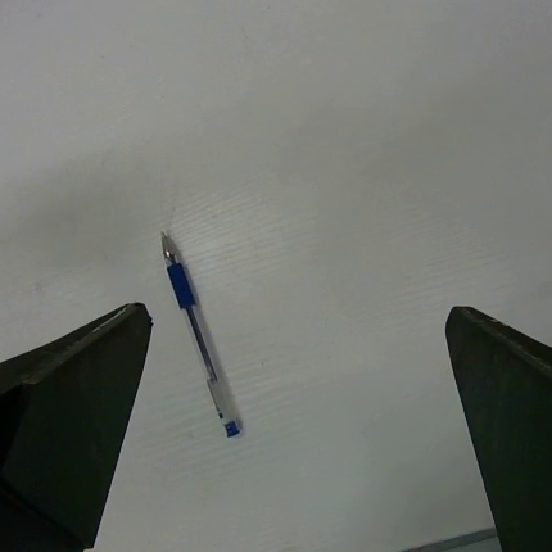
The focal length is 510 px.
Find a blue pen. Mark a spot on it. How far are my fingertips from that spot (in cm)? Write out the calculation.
Where the fingertips would meet: pixel (294, 318), depth ≈ 14.9 cm
Blue pen: pixel (177, 275), depth ≈ 32.1 cm
Ahead = object depth - fingertip depth = 32.1 - 14.9 = 17.2 cm
Right of the fingertips ≈ -7.4 cm
Down from the fingertips ≈ -0.3 cm
Straight-line distance = √(ahead² + right² + down²) = √(17.2² + (-7.4)² + (-0.3)²) = 18.7 cm
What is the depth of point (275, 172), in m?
0.329
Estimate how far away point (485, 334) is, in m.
0.117
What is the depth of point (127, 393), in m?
0.135
